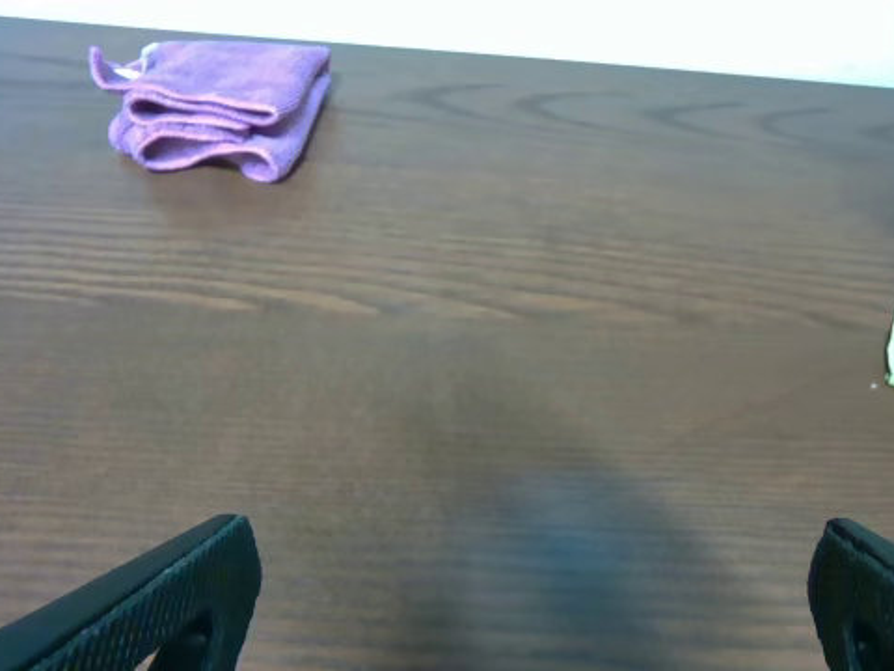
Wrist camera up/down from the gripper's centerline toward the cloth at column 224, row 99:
up
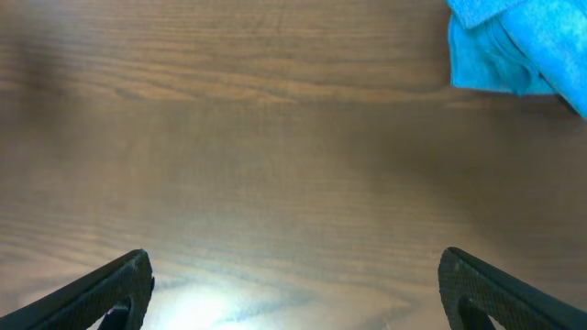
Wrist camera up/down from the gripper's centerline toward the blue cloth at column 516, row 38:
up
